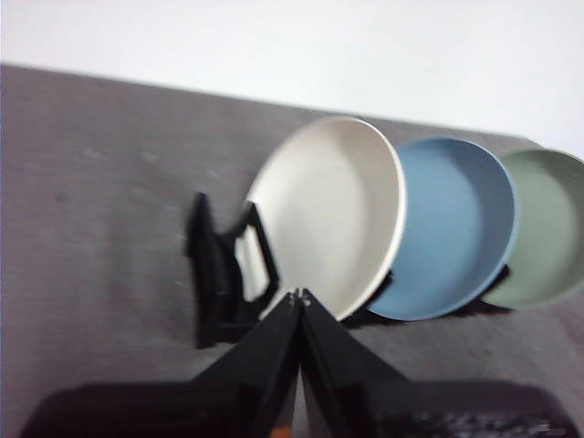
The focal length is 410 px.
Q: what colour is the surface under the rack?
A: dark grey
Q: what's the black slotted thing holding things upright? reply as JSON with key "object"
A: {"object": "dish rack"}
Q: To get my fingers lined up with the plate rack at (220,275), which way and how far do I move sideways?
A: left 64mm
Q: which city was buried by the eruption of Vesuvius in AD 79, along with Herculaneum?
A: Pompeii was buried by that eruption.
Q: How far must I push the gripper forward so the fingertips line up with the point at (330,216)?
A: approximately 260mm
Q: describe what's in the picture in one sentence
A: A black rack on a dark grey surface holds three dishes standing on edge, with the dark gripper fingers in view at the bottom.
Q: How far forward is the plate rack at (220,275), measured from the fingertips along where the gripper points?
A: approximately 183mm
Q: Quick one: lateral offset from the jaws to the point at (330,216)?
A: right 31mm
